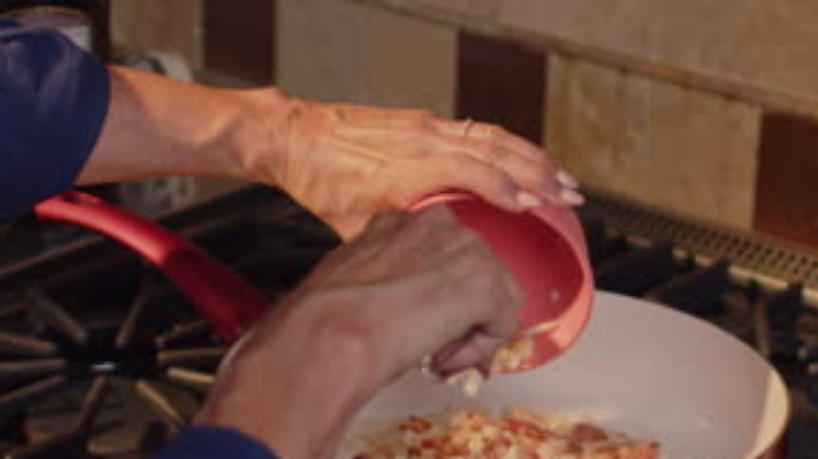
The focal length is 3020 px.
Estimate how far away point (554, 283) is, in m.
1.64
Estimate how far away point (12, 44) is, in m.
1.66
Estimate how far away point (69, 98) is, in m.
1.67
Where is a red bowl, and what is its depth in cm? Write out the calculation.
Position in the image: (534, 266)
Endpoints: (463, 192), (580, 334)
Apparent size = √((580 − 463)² + (334 − 192)²) = 184 px
Physical size ≈ 10.0 cm
Depth = focal length × physical size ÷ apparent size = 3020 × 10.0 ÷ 184 = 164.1 cm
